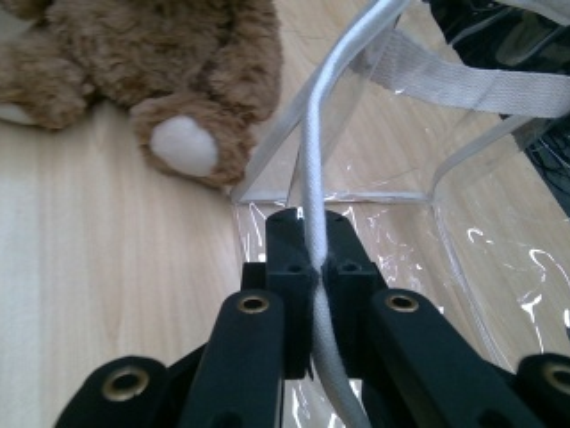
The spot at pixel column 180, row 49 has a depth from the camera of 259 mm.
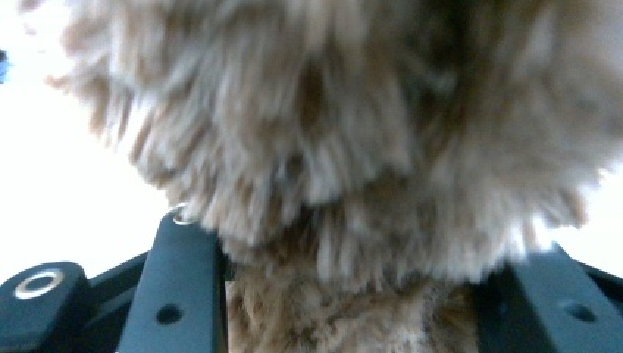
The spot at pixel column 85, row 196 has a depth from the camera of 241 mm.
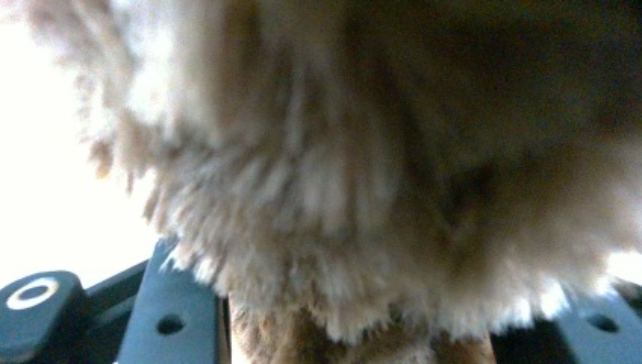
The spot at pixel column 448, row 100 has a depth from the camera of 46 mm.
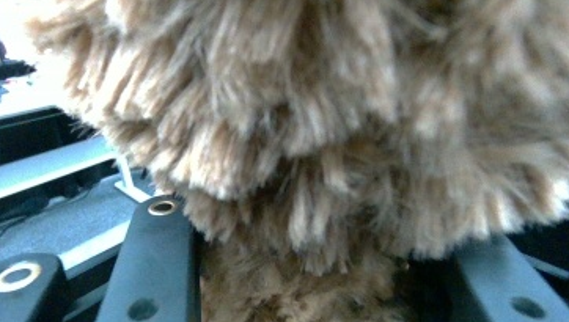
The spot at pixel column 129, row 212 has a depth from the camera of 1812 mm.
